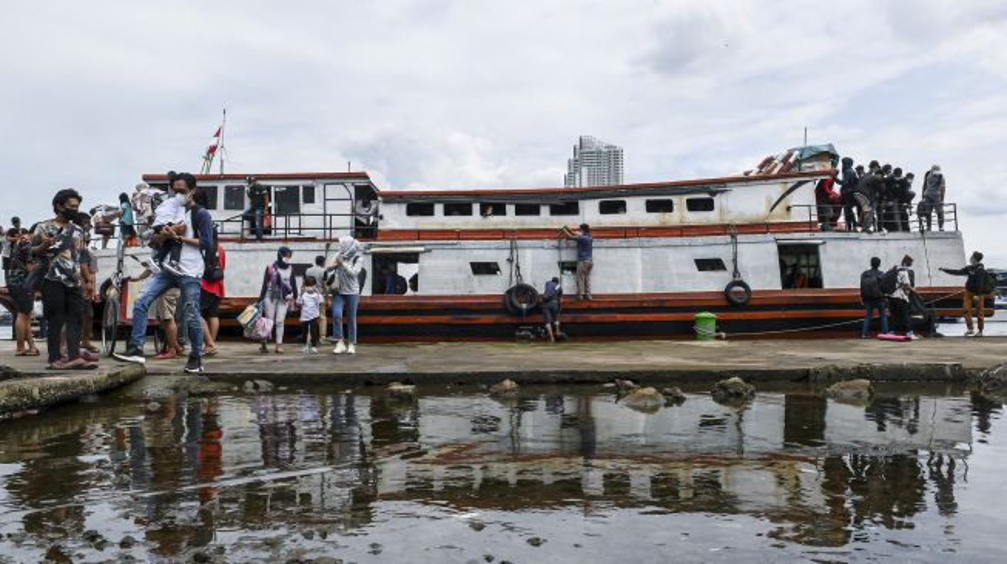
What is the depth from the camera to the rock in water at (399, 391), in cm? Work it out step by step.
Opposite edges: (386, 389), (416, 391)
Real size across the view ≈ 27.9 cm
Size in pixels = √((416 - 386)² + (391 - 389)²) = 30 px
Focal length ≈ 720 px
Distance from the camera = focal length × real size / size in pixels = 720 × 27.9 / 30 = 669.6 cm
